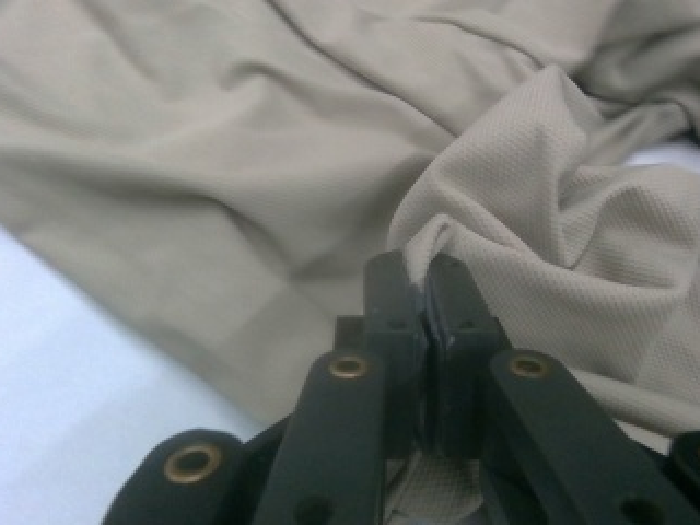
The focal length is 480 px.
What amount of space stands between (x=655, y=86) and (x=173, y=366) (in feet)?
0.619

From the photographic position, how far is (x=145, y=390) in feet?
0.388

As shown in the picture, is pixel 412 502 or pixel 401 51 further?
pixel 401 51

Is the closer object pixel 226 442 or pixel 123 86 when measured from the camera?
pixel 226 442

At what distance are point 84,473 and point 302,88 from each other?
13.1 centimetres

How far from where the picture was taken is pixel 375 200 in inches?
5.37

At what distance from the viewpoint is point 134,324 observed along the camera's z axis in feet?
0.371

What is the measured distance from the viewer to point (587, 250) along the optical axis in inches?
4.82

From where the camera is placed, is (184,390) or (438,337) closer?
(438,337)

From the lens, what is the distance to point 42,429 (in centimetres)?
11.1

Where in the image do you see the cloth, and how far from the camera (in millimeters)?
(515, 184), 115 millimeters

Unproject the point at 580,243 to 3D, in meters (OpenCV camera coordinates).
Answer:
(0.059, -0.005, 0.119)

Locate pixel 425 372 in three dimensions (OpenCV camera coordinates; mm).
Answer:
(13, 19, 81)

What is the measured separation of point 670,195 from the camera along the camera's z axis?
11.2 cm

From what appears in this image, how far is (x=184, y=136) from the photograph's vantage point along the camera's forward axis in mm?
143

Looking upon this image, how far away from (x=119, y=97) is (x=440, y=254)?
0.119 meters

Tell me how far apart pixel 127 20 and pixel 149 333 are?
4.99 inches

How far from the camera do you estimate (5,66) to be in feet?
0.504
